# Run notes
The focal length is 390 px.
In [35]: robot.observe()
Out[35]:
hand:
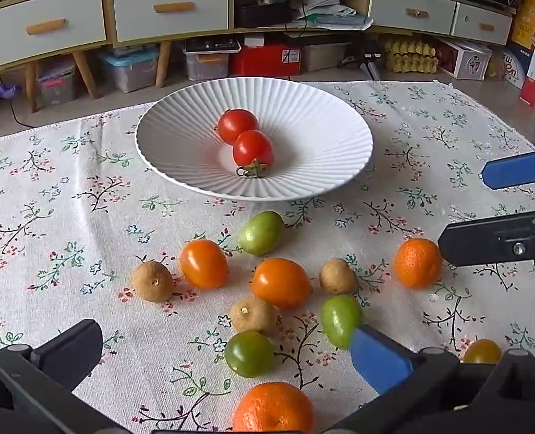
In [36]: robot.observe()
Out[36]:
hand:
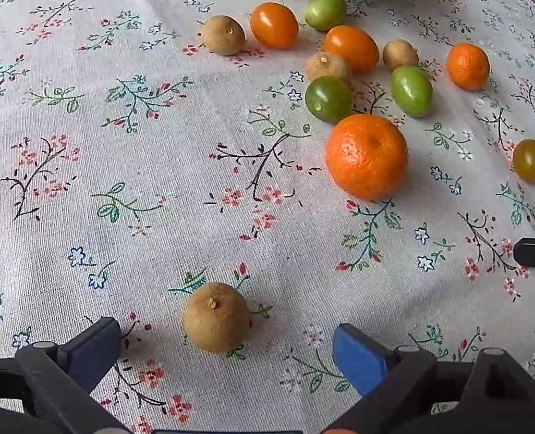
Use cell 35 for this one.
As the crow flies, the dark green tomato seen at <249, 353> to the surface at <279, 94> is 28.5 cm.
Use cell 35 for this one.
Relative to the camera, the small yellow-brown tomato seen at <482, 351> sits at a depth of 20.6 cm.
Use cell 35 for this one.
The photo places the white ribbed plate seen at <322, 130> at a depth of 36.5 cm.
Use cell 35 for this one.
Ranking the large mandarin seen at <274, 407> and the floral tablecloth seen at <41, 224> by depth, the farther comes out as the floral tablecloth.
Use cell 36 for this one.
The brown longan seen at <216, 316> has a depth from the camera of 13.3 cm.
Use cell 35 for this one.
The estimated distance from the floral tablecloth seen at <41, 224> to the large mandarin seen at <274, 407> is 24.0 cm.
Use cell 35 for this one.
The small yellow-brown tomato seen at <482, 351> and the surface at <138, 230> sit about 25.9 cm from each other.
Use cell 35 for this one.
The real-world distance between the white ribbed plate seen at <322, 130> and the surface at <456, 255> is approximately 23.9 cm.
